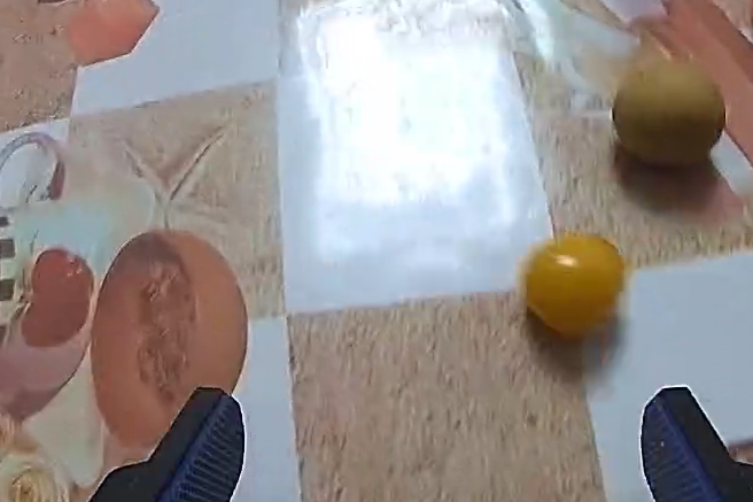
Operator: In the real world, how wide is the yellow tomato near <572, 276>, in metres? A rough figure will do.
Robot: Somewhere near 0.02 metres.
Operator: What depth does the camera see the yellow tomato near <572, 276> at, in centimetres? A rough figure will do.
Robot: Approximately 14 centimetres.
